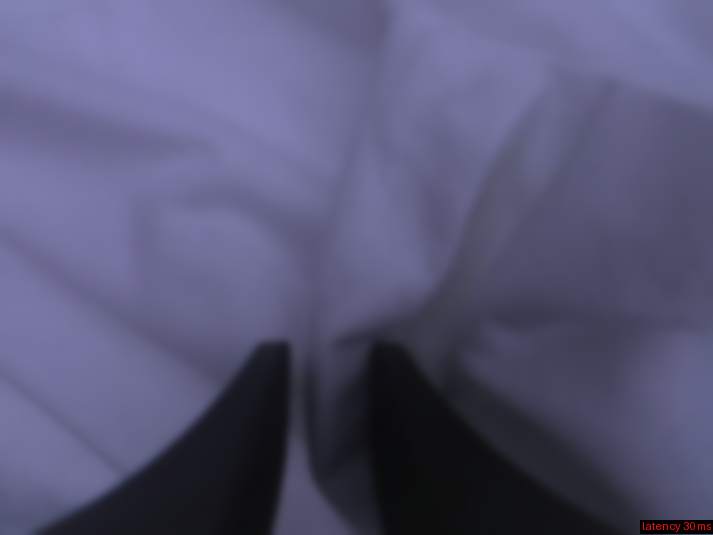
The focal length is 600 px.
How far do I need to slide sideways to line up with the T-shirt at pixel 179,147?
36 mm left.
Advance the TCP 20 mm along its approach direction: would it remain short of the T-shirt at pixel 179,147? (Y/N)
Y.
